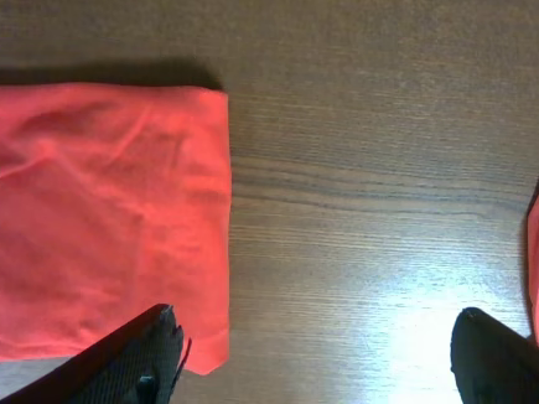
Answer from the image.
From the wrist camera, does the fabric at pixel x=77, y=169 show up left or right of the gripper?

Left

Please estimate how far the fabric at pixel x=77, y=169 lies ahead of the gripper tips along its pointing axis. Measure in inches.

6.1 inches

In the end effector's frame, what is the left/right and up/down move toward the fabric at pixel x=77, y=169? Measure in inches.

5.8 inches left and 1.0 inches down

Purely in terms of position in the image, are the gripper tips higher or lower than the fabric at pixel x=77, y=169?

Lower

